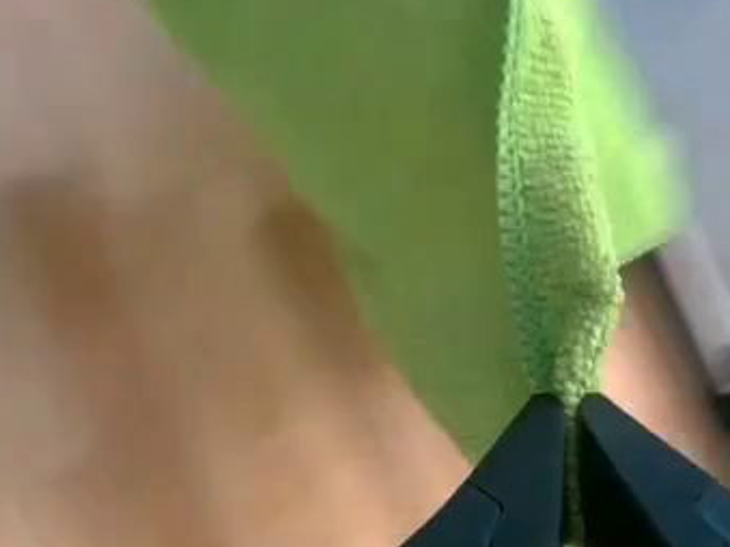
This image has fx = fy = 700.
Q: How far does pixel column 119, row 321 lie from the point of view of this shot? Reply in plain English.
A: It's about 12 inches away.
Q: Pixel column 582, row 535 or pixel column 283, row 362, which one's closer? Reply in plain English.
A: Should be pixel column 582, row 535.
Q: How far is pixel column 270, row 233 located from pixel column 688, row 541? Reply in plain English.
A: Just about 12 inches.
Q: What's the distance from my viewpoint to pixel column 524, row 11? Reply in plain English.
A: 5 inches from the camera.
Q: For this image, determine the depth of pixel column 688, row 541. Reply in plain English.
A: Its depth is about 2 inches.
Q: So how far away from us is pixel column 705, row 287 in this picture? Reply in plain English.
A: Roughly 15 inches.
Q: Give me the depth of pixel column 270, row 233. Reply in plain English.
A: It's 13 inches away.
